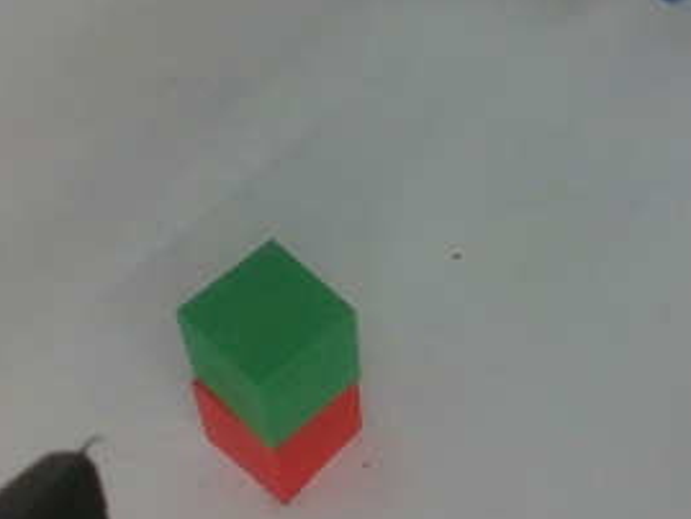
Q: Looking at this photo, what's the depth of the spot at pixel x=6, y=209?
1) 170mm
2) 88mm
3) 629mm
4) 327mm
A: 3
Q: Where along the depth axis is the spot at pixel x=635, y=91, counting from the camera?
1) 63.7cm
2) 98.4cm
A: 1
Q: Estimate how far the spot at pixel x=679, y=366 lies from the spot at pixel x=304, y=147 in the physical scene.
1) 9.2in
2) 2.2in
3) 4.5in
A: 1
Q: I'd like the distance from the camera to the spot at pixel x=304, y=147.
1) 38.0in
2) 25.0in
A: 2
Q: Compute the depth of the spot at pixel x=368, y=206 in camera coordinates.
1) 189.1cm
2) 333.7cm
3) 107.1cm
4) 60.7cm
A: 4
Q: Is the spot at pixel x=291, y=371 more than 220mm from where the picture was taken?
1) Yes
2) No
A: 1
